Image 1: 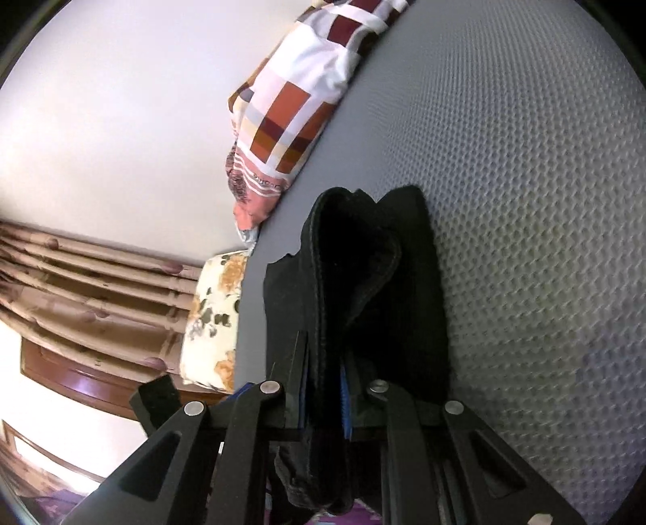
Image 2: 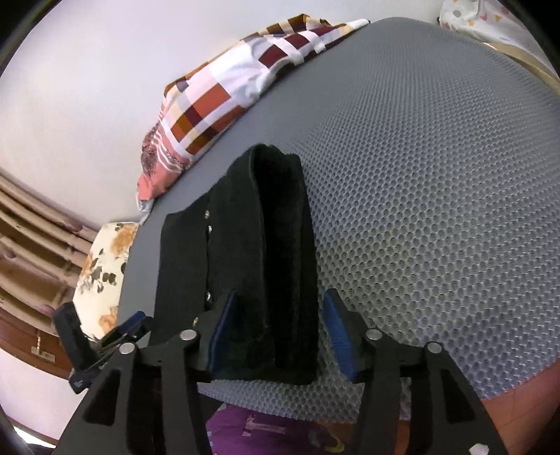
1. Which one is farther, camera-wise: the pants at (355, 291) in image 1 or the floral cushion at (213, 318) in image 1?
The floral cushion.
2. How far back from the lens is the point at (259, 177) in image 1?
0.475 m.
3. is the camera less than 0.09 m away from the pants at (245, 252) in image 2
Nope.
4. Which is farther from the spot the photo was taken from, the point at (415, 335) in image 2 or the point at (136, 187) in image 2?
The point at (136, 187) in image 2.
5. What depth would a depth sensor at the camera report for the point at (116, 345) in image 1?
0.837 m.
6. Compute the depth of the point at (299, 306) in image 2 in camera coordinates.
0.126 m.
